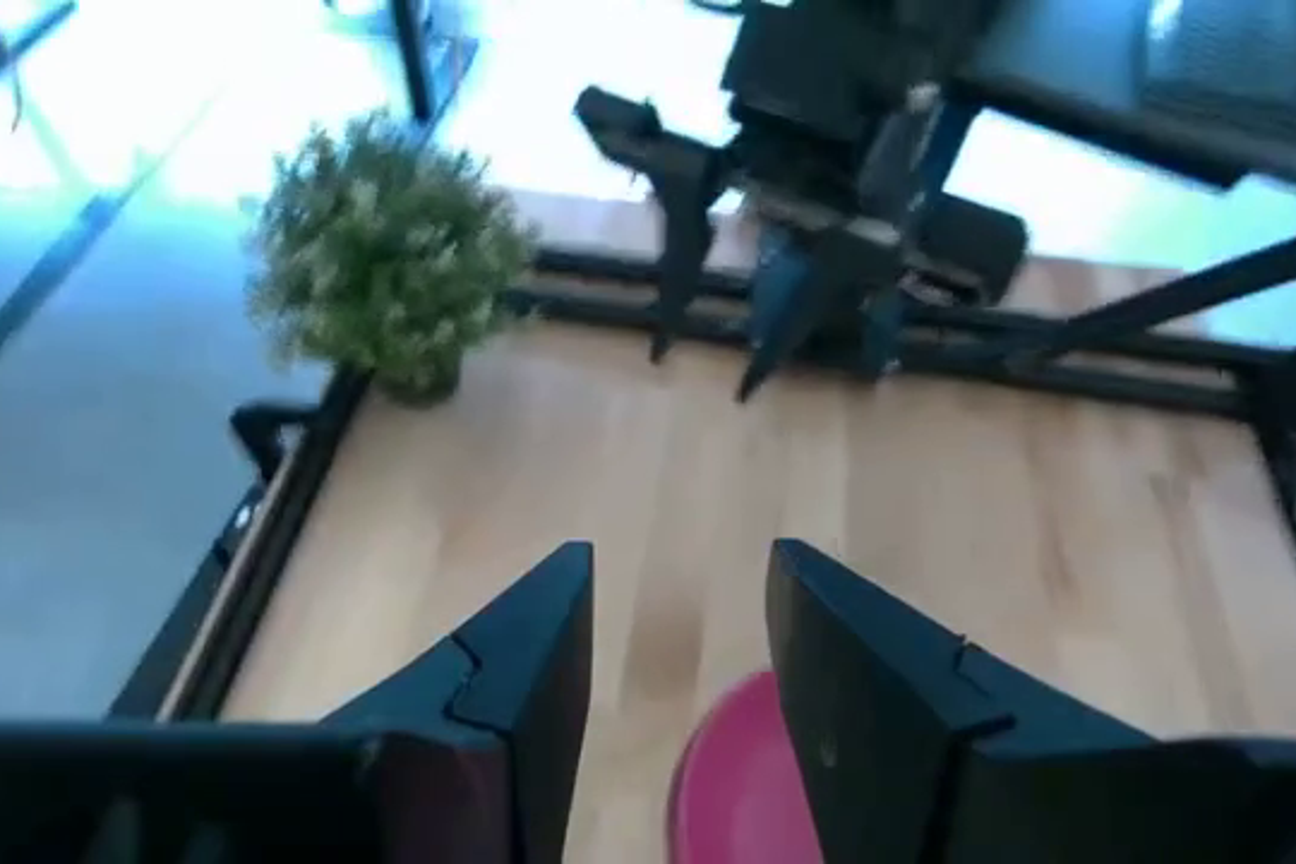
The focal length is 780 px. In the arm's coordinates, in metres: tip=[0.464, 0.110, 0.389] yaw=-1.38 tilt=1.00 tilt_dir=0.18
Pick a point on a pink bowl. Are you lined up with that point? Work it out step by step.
Pink bowl: pixel (738, 790)
Spot straight below the gripper: below the picture
Error right in the picture ≈ 0.052 m
Error up in the picture ≈ 0.038 m
Picture right, in the arm's axes = (cos(yaw), sin(yaw)) = (cos(-1.38), sin(-1.38)) = (0.190, -0.982)
Picture up, in the arm's axes = (-sin(yaw), cos(yaw)) = (0.982, 0.190)
Move = error right * picture right + error up * picture up = 0.052 * (0.190, -0.982) + 0.038 * (0.982, 0.190) = (0.047, -0.044) m
Target = tip + move = (0.464, 0.110) + (0.047, -0.044) = (0.511, 0.066) m
Length of the move = sqrt(0.047^2 + (-0.044)^2) = 0.064 m
Lined up (within 0.02 m)? 0.064 >= 0.02, so no
